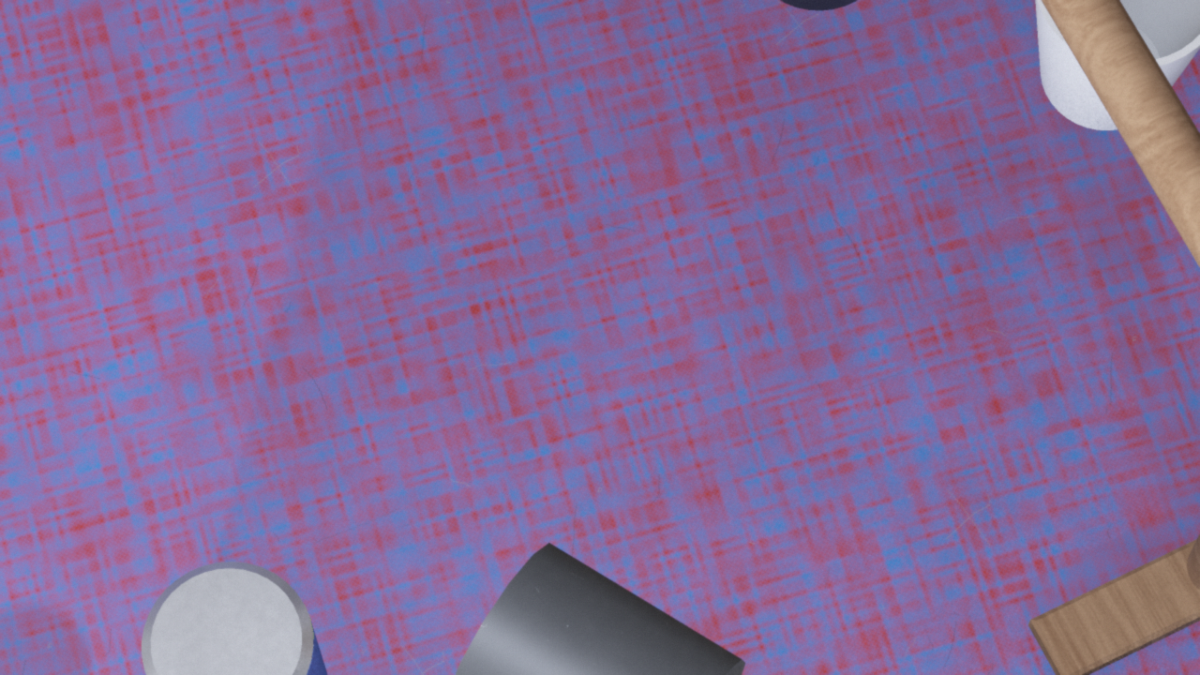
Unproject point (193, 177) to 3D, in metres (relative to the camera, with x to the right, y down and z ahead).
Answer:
(-0.178, -0.070, 1.567)

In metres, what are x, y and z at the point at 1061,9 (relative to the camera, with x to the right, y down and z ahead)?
(0.171, -0.121, 1.325)

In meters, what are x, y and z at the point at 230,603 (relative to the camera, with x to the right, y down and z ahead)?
(-0.142, 0.102, 1.372)

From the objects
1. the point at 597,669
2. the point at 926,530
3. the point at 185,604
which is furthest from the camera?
the point at 926,530

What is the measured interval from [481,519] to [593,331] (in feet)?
0.319

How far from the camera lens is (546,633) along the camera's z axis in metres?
1.066

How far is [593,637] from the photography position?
1066mm

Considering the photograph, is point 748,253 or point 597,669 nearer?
point 597,669

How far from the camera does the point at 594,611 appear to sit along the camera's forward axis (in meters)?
1.072

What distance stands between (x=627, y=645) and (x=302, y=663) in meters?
0.324

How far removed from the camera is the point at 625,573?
150.2 centimetres

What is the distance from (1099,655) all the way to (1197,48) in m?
0.264

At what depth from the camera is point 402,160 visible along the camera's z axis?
1.569 m

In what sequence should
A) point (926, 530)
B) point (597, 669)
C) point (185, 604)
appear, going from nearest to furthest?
1. point (597, 669)
2. point (185, 604)
3. point (926, 530)

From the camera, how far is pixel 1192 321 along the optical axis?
5.049 feet

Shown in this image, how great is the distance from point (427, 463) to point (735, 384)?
136mm

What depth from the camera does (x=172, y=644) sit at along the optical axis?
1366 millimetres

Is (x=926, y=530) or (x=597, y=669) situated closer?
(x=597, y=669)

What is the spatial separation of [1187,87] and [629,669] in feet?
2.002

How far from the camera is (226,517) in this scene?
1.512 metres

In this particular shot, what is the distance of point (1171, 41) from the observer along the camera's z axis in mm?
1436

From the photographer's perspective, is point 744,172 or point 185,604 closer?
point 185,604

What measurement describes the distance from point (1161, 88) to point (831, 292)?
0.268 metres
